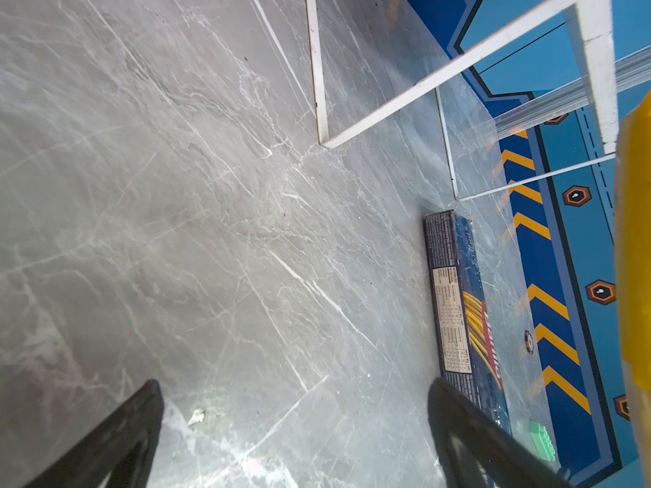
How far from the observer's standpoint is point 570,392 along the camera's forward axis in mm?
620

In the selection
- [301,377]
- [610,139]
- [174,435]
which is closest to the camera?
[174,435]

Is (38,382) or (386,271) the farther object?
(386,271)

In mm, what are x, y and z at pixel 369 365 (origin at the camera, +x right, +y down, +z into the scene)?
(34, 91, 225)

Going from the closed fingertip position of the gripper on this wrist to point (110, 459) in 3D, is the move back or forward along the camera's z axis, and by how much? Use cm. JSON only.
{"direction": "back", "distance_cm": 3.1}

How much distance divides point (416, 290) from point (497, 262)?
312 mm

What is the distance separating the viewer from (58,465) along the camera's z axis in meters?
0.055

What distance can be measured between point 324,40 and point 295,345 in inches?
10.18

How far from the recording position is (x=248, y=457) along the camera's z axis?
0.143 meters

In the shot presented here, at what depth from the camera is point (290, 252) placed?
0.612 feet

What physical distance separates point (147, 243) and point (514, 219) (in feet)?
2.705

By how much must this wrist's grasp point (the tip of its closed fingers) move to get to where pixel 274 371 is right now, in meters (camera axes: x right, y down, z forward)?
(-0.020, 0.022, 0.068)

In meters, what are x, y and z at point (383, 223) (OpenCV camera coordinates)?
(0.054, -0.019, 0.274)

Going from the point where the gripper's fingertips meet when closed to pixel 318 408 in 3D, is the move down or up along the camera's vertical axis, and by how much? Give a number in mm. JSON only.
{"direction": "down", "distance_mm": 52}

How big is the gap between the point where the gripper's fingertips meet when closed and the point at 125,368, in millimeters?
77

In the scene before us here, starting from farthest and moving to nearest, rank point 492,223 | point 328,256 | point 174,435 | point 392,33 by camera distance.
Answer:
point 492,223 > point 392,33 > point 328,256 > point 174,435

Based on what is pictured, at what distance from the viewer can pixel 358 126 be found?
20.5 cm

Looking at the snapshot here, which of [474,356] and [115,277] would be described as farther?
[474,356]

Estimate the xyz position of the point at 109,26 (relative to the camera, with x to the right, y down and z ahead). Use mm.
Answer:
(-110, -103, 126)

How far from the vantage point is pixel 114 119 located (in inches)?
4.80

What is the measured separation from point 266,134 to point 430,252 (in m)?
0.225

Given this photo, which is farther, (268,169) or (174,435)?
(268,169)

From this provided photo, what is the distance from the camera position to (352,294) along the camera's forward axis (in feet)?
0.736

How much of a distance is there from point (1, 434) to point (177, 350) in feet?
0.195

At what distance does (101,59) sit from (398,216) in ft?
0.859

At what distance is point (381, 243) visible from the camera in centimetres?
26.6

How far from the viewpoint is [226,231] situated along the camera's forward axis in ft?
0.508
